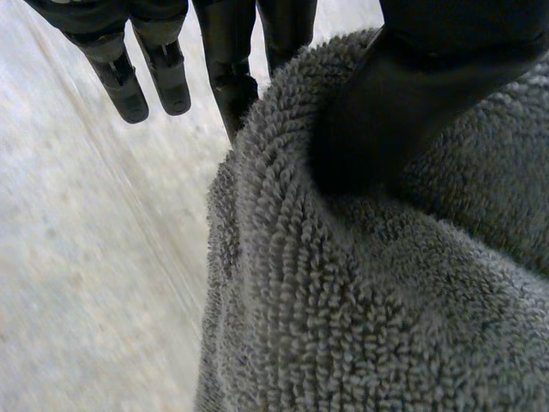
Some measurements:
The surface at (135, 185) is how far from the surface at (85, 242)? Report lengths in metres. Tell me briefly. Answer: Just about 0.129 metres.
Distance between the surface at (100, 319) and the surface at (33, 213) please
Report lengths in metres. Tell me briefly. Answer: Estimated: 0.201 metres.
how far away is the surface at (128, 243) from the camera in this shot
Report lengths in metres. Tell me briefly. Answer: Depth: 0.580 metres.
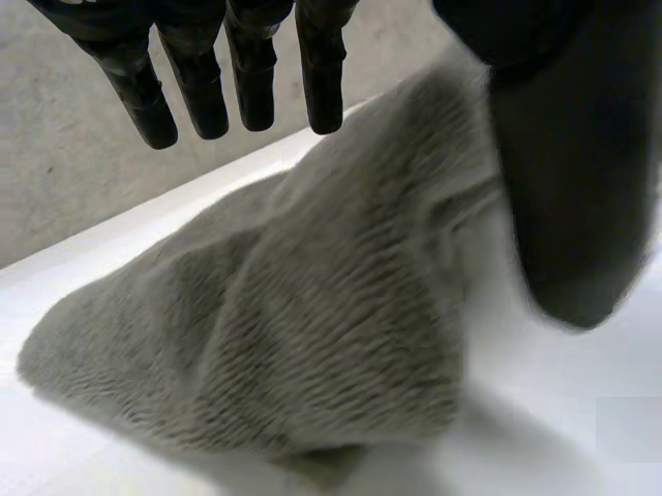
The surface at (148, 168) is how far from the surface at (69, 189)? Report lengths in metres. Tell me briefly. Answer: Just about 0.116 metres.
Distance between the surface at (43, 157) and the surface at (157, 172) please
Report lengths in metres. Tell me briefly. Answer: Estimated: 0.154 metres.
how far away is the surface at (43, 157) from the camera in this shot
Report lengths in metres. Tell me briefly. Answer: Depth: 0.583 metres.
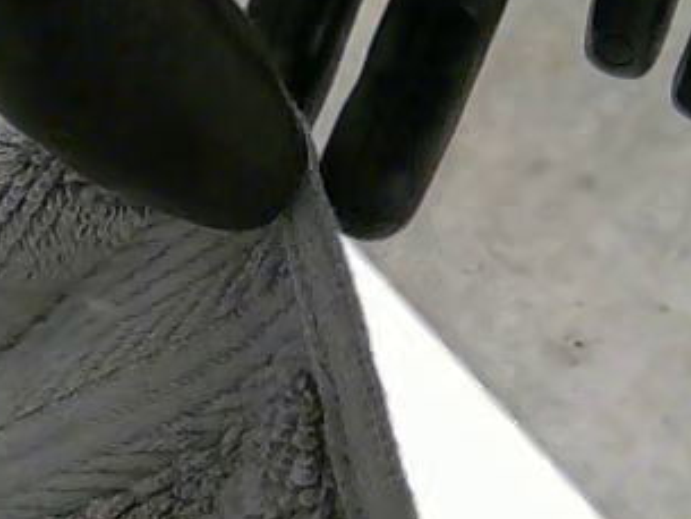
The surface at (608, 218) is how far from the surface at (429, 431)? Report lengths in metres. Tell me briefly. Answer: Just about 0.201 metres.
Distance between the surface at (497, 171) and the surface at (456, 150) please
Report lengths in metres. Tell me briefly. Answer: Estimated: 0.038 metres.
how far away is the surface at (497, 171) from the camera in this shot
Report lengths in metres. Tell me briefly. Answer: Depth: 0.681 metres.
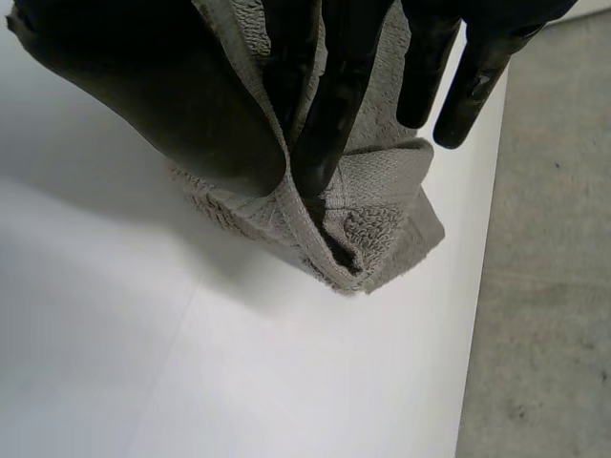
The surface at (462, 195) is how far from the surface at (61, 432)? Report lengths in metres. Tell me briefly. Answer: Just about 0.543 metres.
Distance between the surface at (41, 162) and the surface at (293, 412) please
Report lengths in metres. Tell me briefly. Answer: Estimated: 0.222 metres.
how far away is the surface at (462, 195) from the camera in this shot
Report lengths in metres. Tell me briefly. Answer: Depth: 0.559 metres.
